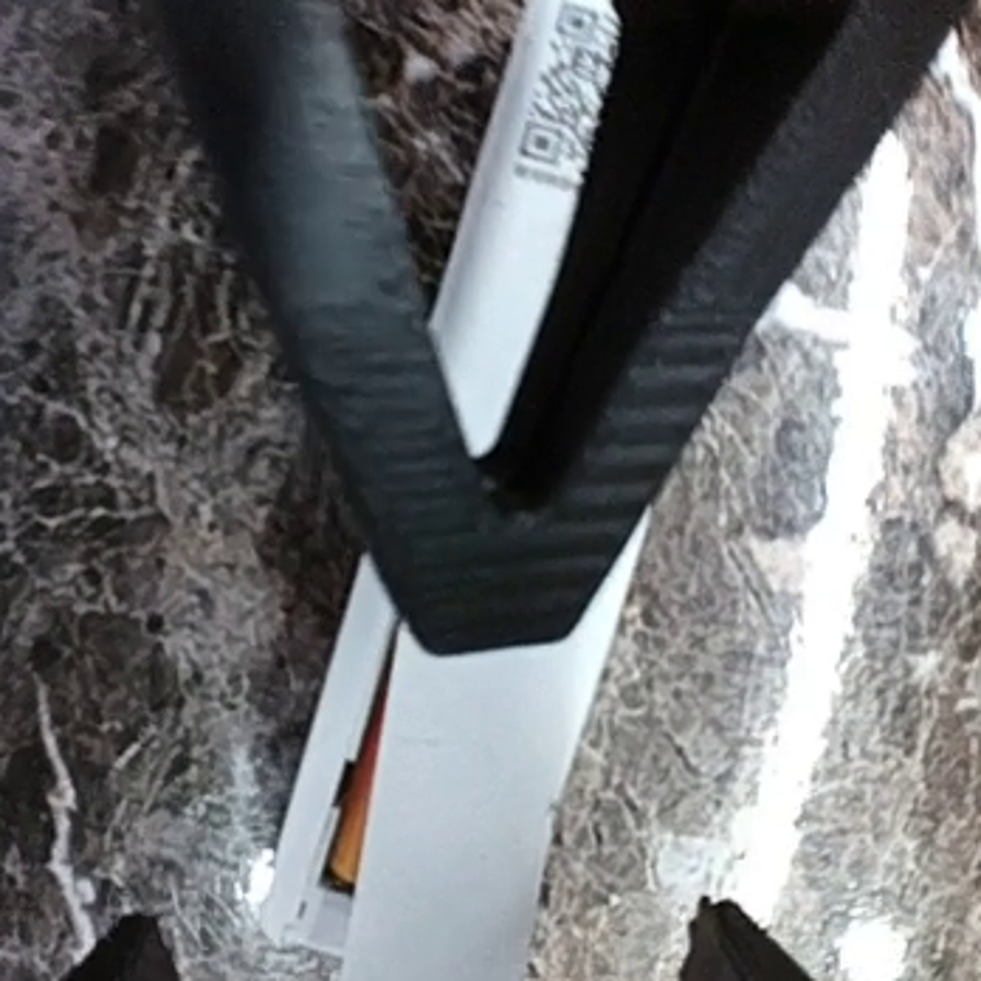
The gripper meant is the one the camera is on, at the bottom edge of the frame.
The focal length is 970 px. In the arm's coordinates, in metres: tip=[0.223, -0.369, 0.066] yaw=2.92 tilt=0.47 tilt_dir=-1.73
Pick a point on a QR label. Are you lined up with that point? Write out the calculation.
QR label: pixel (542, 139)
Where the gripper would land: (439, 872)
Error right in the image ≈ 0.017 m
Error up in the image ≈ 0.097 m
Image right, in the arm's axes = (cos(yaw), sin(yaw)) = (cos(2.92), sin(2.92)) = (-0.976, 0.220)
Image up, in the arm's axes = (-sin(yaw), cos(yaw)) = (-0.220, -0.976)
Move = error right × image right + error up × image up = 0.017 × (-0.976, 0.220) + 0.097 × (-0.220, -0.976) = (-0.038, -0.091) m
New position = tip + move = (0.223, -0.369) + (-0.038, -0.091) = (0.185, -0.460) m
Distance to move = √((-0.038)² + (-0.091)²) = 0.099 m
Lined up (within 0.02 m)? 0.099 ≥ 0.02, so no
